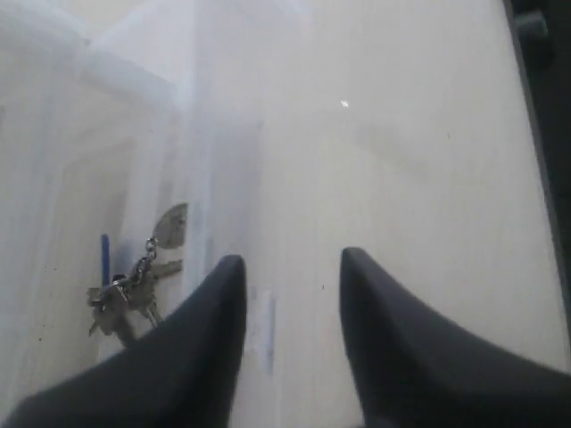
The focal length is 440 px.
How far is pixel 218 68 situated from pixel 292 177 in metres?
0.166

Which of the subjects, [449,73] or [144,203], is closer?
[449,73]

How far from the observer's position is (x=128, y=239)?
1.131 ft

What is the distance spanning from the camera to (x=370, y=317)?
8.6 centimetres

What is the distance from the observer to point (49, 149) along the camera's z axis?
0.307 metres

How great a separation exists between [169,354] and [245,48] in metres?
0.369

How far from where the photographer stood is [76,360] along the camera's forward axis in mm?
308

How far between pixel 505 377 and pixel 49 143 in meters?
0.319

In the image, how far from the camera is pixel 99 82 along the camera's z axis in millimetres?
342

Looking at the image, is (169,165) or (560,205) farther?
(169,165)

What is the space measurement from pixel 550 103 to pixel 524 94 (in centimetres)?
1.4

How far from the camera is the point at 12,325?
0.920ft

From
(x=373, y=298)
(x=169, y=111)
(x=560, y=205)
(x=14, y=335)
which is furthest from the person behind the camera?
(x=169, y=111)

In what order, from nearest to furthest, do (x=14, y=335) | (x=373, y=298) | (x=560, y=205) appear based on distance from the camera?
(x=373, y=298) → (x=560, y=205) → (x=14, y=335)

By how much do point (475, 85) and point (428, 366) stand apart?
21.9 centimetres

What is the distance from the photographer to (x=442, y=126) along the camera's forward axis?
0.253 meters

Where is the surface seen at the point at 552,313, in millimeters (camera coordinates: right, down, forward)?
(119, 53, 196)

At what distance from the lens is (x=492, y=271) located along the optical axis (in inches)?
8.53

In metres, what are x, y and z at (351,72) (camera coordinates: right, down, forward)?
(0.047, -0.085, 0.309)

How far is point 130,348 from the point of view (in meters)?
0.074

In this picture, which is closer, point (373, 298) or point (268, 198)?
point (373, 298)

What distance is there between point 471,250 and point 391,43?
0.147 meters

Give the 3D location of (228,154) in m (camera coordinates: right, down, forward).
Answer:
(-0.048, -0.034, 0.380)
